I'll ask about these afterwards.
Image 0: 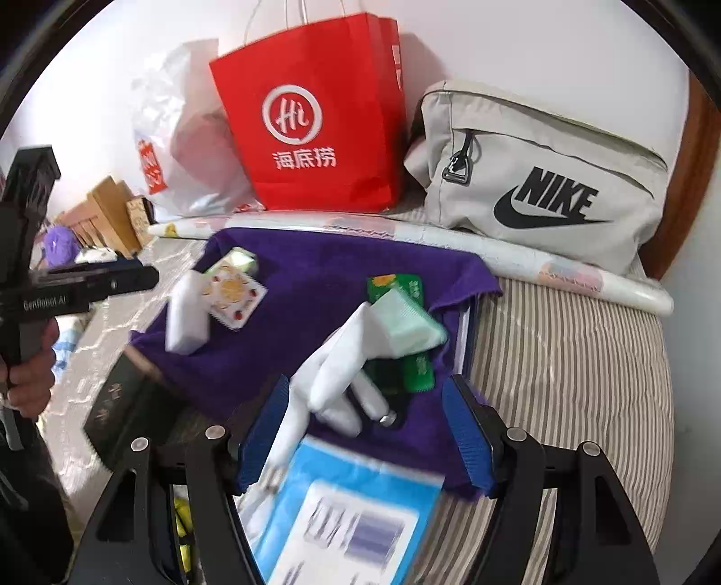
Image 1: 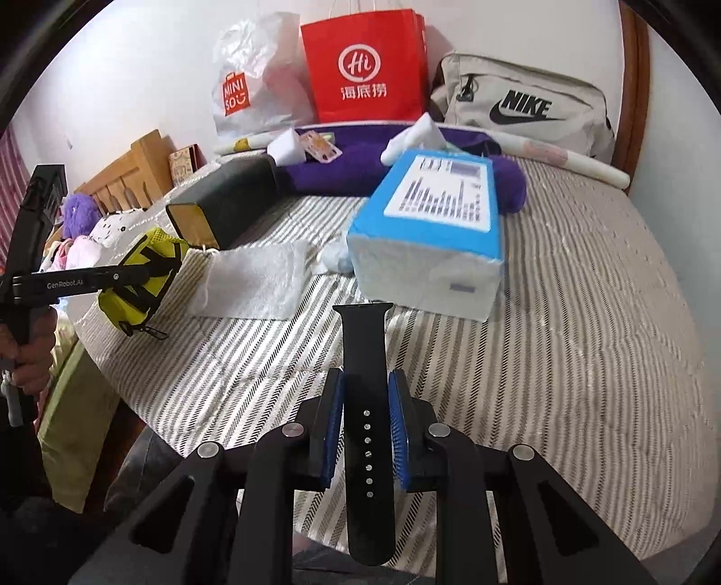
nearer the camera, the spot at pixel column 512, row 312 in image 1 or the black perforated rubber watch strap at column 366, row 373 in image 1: the black perforated rubber watch strap at column 366, row 373 in image 1
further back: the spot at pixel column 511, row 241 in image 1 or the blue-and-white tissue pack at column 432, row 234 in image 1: the spot at pixel column 511, row 241 in image 1
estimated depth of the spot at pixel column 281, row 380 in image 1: 6.4 inches
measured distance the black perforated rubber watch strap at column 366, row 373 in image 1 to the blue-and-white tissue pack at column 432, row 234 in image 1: 3.1 inches
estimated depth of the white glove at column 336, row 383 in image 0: 6.5 inches
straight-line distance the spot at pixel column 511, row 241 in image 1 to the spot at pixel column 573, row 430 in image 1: 6.8 inches
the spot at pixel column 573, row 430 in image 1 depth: 4.6 inches
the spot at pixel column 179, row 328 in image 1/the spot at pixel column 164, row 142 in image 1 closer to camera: the spot at pixel column 179, row 328 in image 1
